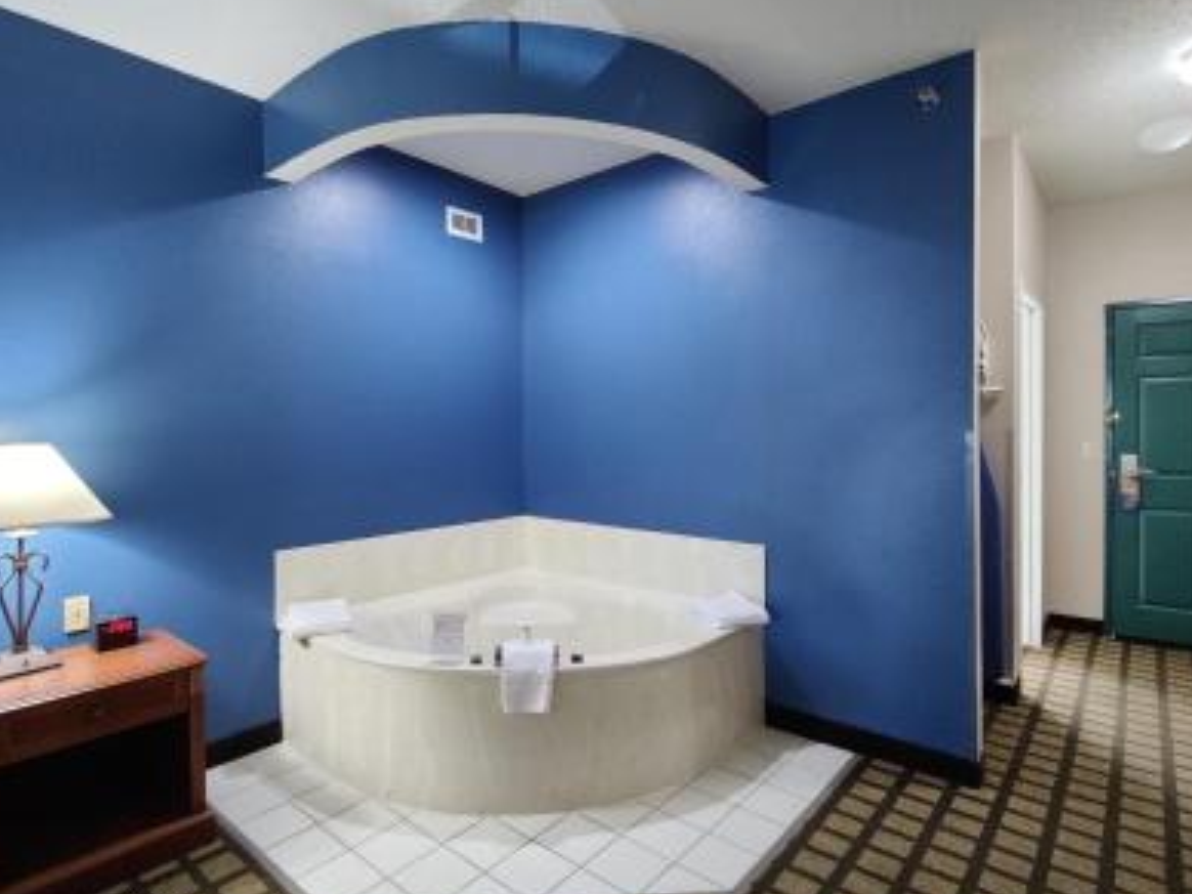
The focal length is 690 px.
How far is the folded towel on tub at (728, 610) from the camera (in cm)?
286.1
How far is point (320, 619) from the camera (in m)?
2.80
